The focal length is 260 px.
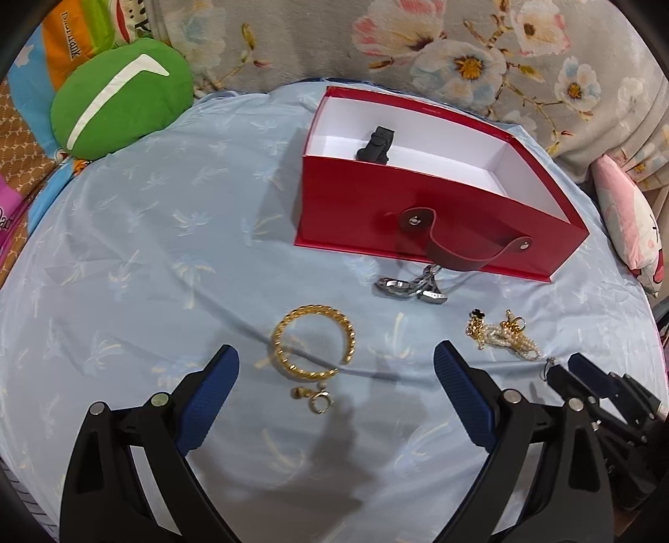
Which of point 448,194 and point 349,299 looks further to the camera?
point 349,299

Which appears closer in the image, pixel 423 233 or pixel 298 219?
pixel 423 233

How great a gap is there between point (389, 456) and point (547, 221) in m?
0.245

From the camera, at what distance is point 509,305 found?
8.71 inches

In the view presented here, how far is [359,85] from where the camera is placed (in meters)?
0.428

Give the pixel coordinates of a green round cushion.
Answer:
[121, 98]

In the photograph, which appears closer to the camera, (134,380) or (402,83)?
(134,380)

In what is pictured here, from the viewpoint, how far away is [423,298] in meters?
0.214

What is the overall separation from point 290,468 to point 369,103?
436 millimetres

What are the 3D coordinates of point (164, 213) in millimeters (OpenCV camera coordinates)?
(-196, -66, 245)

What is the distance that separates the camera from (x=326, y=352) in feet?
0.585

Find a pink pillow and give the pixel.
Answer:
[627,226]

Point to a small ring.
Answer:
[320, 401]

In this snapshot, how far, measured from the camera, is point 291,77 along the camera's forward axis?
1.481 feet

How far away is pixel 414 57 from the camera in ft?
1.249

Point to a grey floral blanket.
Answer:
(418,42)

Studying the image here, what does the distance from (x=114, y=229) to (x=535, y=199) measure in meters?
0.569

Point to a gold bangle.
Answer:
(314, 341)

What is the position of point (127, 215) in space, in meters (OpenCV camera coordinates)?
(-0.258, -0.070, 0.238)

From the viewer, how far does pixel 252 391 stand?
156 mm

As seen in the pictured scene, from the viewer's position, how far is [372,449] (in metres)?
0.140

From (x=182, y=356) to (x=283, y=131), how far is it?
372mm

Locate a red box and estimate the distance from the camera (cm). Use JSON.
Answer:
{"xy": [368, 209], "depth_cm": 20.2}
